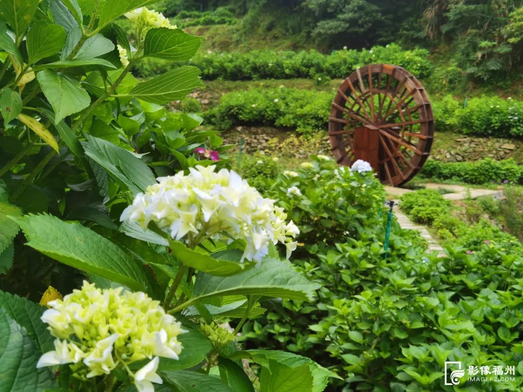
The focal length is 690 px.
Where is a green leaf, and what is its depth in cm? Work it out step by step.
Location: (82, 249)
Edges: (16, 219), (146, 279)
Span in the image = √((146 - 16)² + (279 - 219)²) = 143 px
Physical span ≈ 13.3 cm
Distance from the camera = focal length × physical span / span in the image = 690 × 13.3 / 143 = 64.2 cm
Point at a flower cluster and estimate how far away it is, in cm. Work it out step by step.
Location: (213, 210)
Edges: (137, 195), (298, 229)
Span in the image = √((298 - 137)² + (229 - 195)²) = 165 px
Physical span ≈ 15.2 cm
Distance from the camera = focal length × physical span / span in the image = 690 × 15.2 / 165 = 63.6 cm
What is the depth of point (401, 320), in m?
0.901
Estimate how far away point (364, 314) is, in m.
0.932
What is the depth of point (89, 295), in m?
0.631
